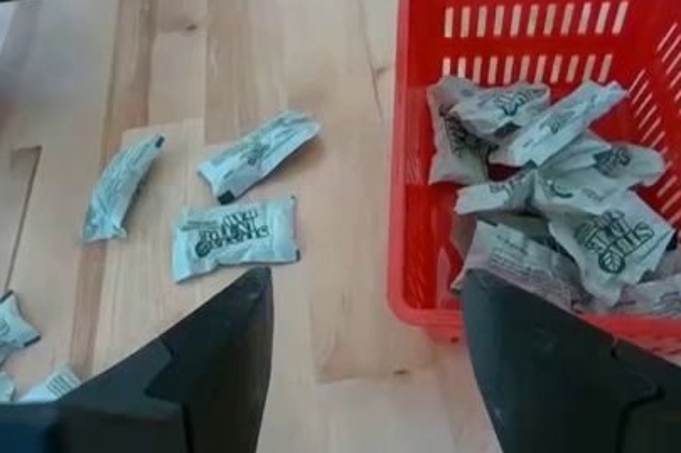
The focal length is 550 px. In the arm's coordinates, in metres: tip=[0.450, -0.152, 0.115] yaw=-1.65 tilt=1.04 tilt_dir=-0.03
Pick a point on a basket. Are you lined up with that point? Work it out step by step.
Basket: at (568, 209)
Going straight down, the gripper lands at: (375, 435)
Gap right in the image ≈ 0.070 m
Gap up in the image ≈ 0.058 m
Image right, in the arm's axes = (cos(yaw), sin(yaw)) = (cos(-1.65), sin(-1.65)) = (-0.079, -0.997)
Image up, in the arm's axes = (-sin(yaw), cos(yaw)) = (0.997, -0.079)
Move = gap right × image right + gap up × image up = 0.070 × (-0.079, -0.997) + 0.058 × (0.997, -0.079) = (0.052, -0.074) m
Goal = tip + move = (0.450, -0.152) + (0.052, -0.074) = (0.502, -0.226) m
Distance to move = √(0.052² + (-0.074)²) = 0.090 m
Lined up (within 0.02 m)? 0.090 ≥ 0.02, so no
